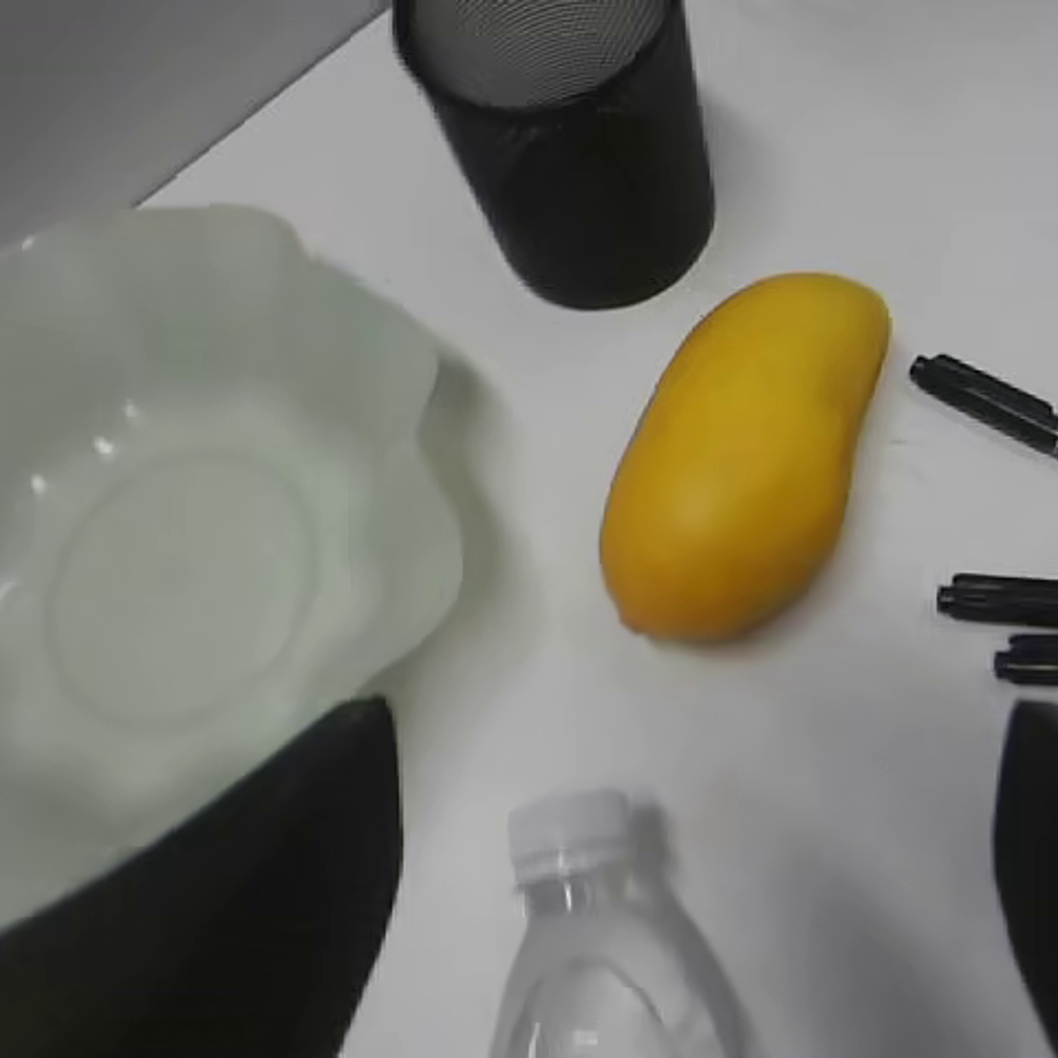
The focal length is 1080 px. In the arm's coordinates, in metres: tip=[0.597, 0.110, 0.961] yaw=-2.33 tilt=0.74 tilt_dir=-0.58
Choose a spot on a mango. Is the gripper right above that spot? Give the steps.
Mango: at (746, 452)
Where the gripper would land: (783, 860)
Error right in the image ~ -0.004 m
Error up in the image ~ 0.099 m
Image right, in the arm's axes = (cos(yaw), sin(yaw)) = (cos(-2.33), sin(-2.33)) = (-0.688, -0.725)
Image up, in the arm's axes = (-sin(yaw), cos(yaw)) = (0.725, -0.688)
Move = error right * image right + error up * image up = -0.004 * (-0.688, -0.725) + 0.099 * (0.725, -0.688) = (0.075, -0.065) m
New position = tip + move = (0.597, 0.110) + (0.075, -0.065) = (0.672, 0.045) m
Distance to move = sqrt(0.075**2 + (-0.065)**2) = 0.099 m
Lined up (within 0.02 m)? 0.099 >= 0.02, so no
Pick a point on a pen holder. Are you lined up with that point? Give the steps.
Pen holder: at (556, 144)
Where the gripper would land: (783, 860)
Error right in the image ~ -0.052 m
Error up in the image ~ 0.180 m
Image right, in the arm's axes = (cos(yaw), sin(yaw)) = (cos(-2.33), sin(-2.33)) = (-0.688, -0.725)
Image up, in the arm's axes = (-sin(yaw), cos(yaw)) = (0.725, -0.688)
Move = error right * image right + error up * image up = -0.052 * (-0.688, -0.725) + 0.180 * (0.725, -0.688) = (0.166, -0.086) m
New position = tip + move = (0.597, 0.110) + (0.166, -0.086) = (0.763, 0.024) m
Distance to move = sqrt(0.166**2 + (-0.086)**2) = 0.187 m
Lined up (within 0.02 m)? 0.187 >= 0.02, so no
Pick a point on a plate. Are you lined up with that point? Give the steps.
Plate: at (186, 530)
Where the gripper would land: (783, 860)
Error right in the image ~ -0.195 m
Error up in the image ~ 0.103 m
Image right, in the arm's axes = (cos(yaw), sin(yaw)) = (cos(-2.33), sin(-2.33)) = (-0.688, -0.725)
Image up, in the arm's axes = (-sin(yaw), cos(yaw)) = (0.725, -0.688)
Move = error right * image right + error up * image up = -0.195 * (-0.688, -0.725) + 0.103 * (0.725, -0.688) = (0.209, 0.071) m
New position = tip + move = (0.597, 0.110) + (0.209, 0.071) = (0.806, 0.181) m
Distance to move = sqrt(0.209**2 + 0.071**2) = 0.221 m
Lined up (within 0.02 m)? 0.221 >= 0.02, so no
